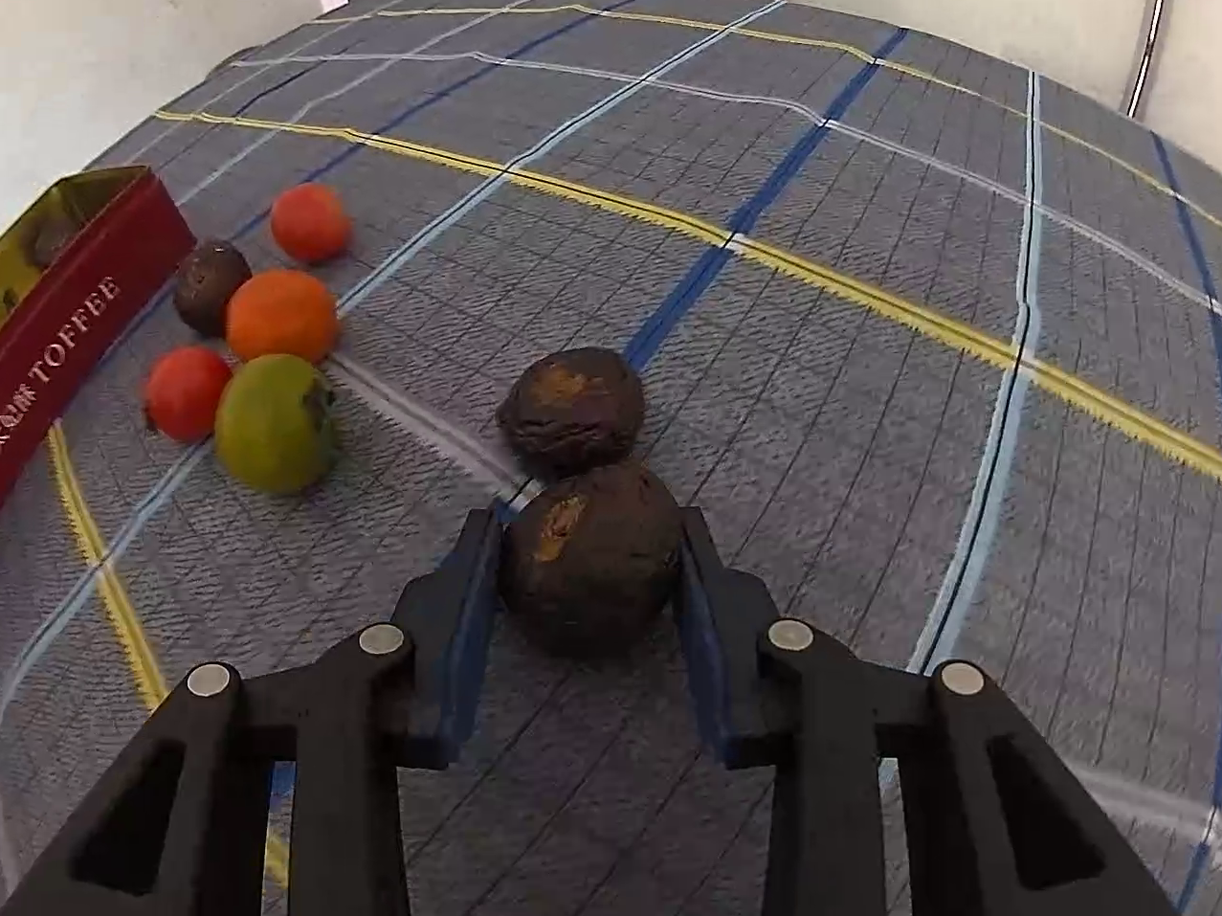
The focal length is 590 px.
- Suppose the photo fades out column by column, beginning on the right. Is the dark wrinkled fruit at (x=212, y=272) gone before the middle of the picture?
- no
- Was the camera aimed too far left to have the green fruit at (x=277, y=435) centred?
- no
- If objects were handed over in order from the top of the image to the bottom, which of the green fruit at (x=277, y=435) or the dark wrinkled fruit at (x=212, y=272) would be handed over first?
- the dark wrinkled fruit
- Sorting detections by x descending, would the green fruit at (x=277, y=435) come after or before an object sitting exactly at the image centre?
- after
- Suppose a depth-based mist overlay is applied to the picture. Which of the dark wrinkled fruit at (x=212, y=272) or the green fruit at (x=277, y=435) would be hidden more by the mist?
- the dark wrinkled fruit
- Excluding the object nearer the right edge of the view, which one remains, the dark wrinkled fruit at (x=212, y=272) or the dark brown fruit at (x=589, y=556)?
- the dark wrinkled fruit
